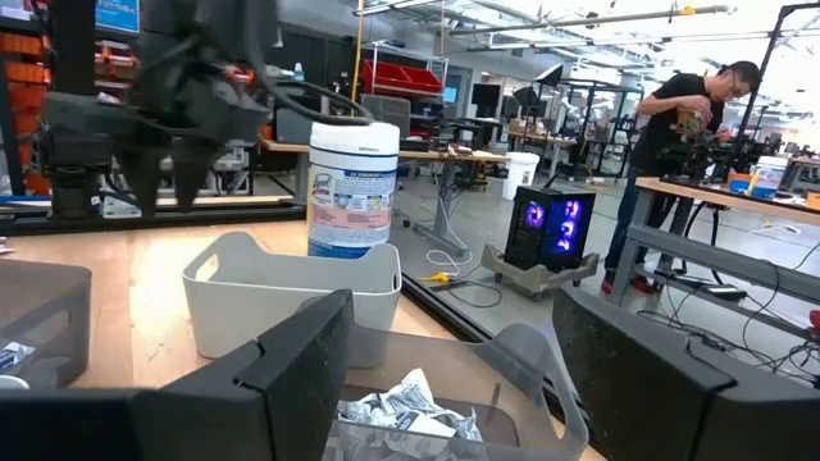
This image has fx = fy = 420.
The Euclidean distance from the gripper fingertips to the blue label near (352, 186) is 40.1 cm.
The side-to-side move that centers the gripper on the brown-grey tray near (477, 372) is 5.1 cm right.
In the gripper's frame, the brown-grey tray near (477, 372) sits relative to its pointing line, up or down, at 20.5 cm down.
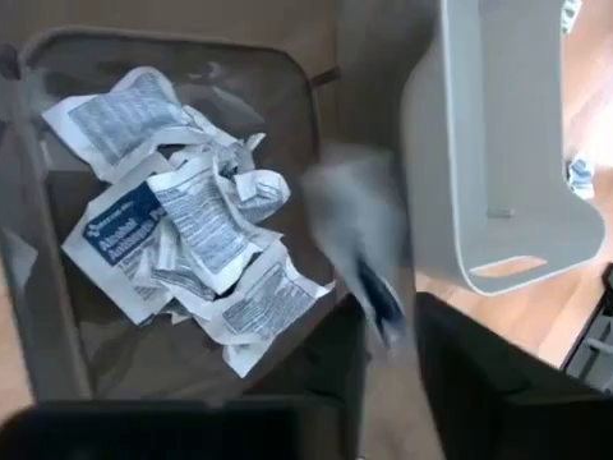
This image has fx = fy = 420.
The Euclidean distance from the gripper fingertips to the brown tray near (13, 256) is 13.3 cm.
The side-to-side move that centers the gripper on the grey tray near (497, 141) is 9.3 cm right.
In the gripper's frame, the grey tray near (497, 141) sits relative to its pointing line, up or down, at 1.8 cm up.
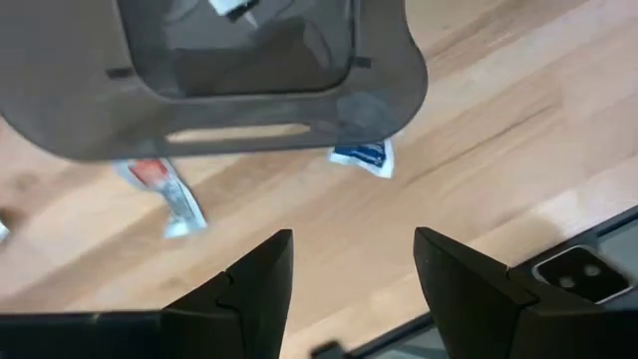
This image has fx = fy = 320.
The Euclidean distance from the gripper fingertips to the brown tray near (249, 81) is 11.4 cm.
